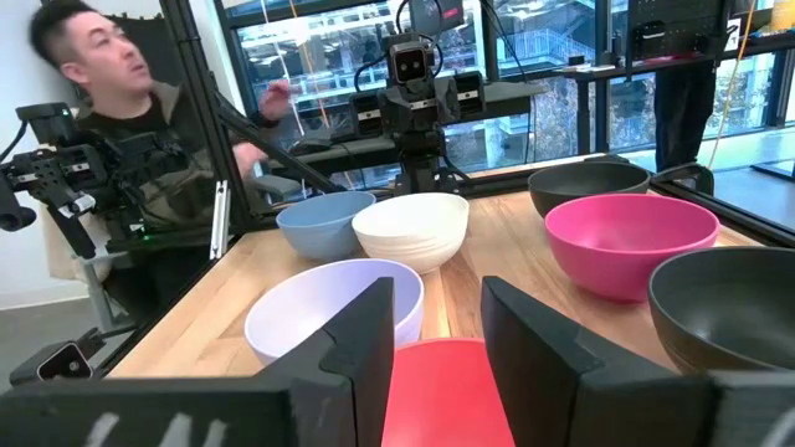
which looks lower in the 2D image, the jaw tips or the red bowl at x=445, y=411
the red bowl at x=445, y=411
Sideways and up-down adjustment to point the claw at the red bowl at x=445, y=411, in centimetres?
right by 1.6 centimetres, down by 15.1 centimetres
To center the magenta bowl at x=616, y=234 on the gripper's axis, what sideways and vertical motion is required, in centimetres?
right by 23.8 centimetres, down by 11.9 centimetres
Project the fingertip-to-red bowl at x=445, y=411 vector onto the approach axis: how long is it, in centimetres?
10.8 centimetres
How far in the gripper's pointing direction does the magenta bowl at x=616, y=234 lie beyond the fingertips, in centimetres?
34.3 centimetres
